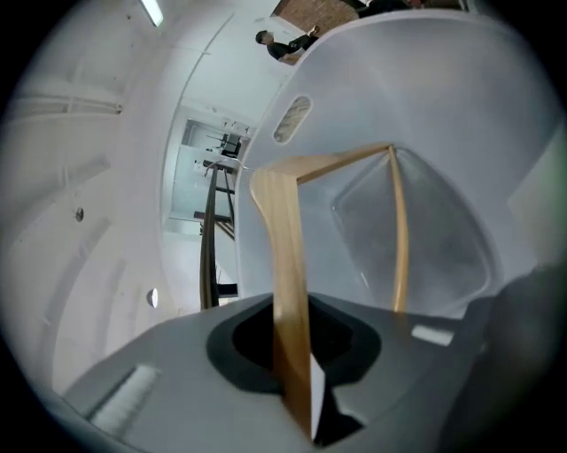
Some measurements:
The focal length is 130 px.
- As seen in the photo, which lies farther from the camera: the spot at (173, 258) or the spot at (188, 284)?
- Between the spot at (173, 258) and the spot at (188, 284), the greater distance from the camera belongs to the spot at (188, 284).
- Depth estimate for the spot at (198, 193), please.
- The camera sees the spot at (198, 193) at a depth of 4.22 m.
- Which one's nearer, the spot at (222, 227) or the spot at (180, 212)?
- Out of the spot at (222, 227) and the spot at (180, 212), closest to the camera is the spot at (222, 227).
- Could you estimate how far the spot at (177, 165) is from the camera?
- The distance between the lens and the spot at (177, 165) is 3.46 m.
